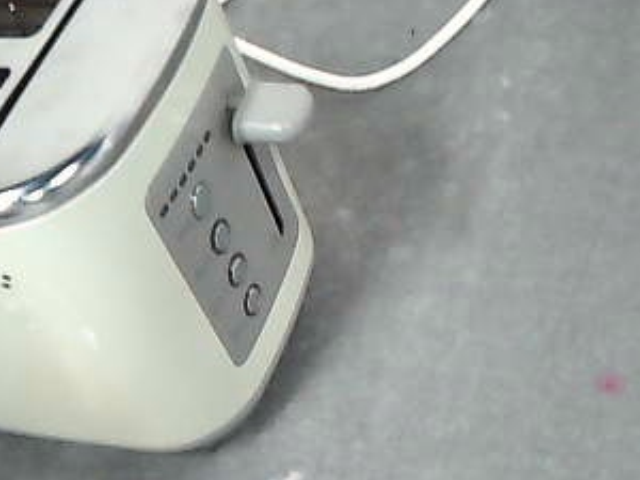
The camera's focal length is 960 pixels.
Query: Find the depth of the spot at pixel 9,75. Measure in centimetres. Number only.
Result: 34.2
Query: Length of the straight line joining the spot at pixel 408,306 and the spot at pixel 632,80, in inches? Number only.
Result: 6.9
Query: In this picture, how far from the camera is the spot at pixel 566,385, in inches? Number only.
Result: 16.3
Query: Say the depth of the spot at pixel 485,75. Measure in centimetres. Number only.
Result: 55.2
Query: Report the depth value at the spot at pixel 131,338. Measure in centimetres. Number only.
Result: 35.8
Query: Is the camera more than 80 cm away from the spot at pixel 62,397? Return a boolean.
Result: false
